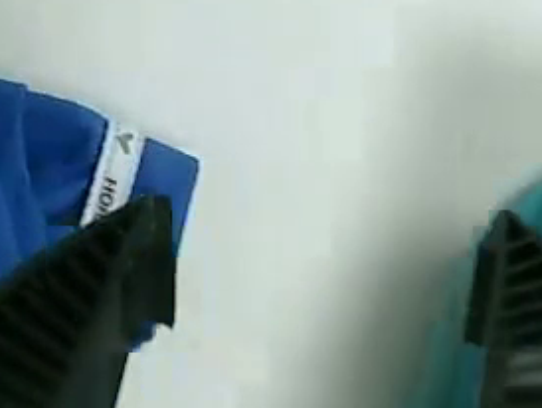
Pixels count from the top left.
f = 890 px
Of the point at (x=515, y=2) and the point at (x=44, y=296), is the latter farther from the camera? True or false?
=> false
